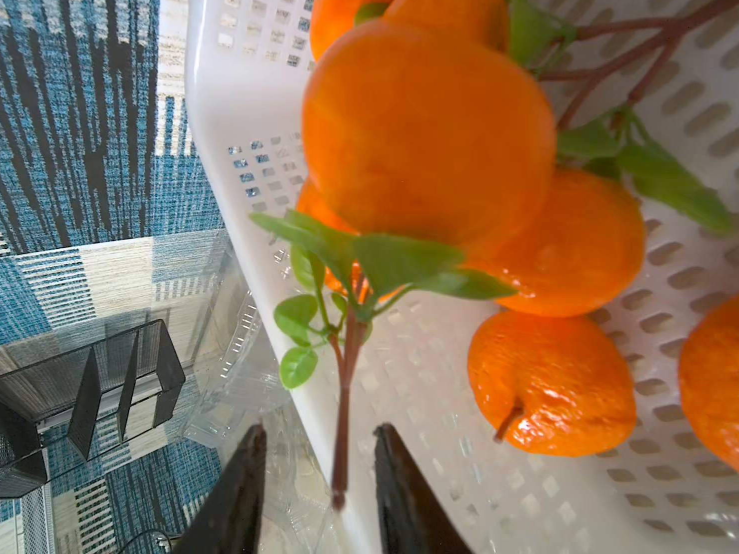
the white basket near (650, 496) L-R distance from jaws ... 134 millimeters right.
the fruit near (547, 367) lateral side relative to the gripper ... Right.
wrist frame vert delta from the gripper axis to the white basket ... 57 millimeters down.
the stem near (517, 411) separation from fingertips ... 82 millimeters.
fingertip plane to the fruit near (547, 367) ... 29 millimeters.
forward gap from the fingertips along the gripper's axis to the white basket ... 19 millimeters.
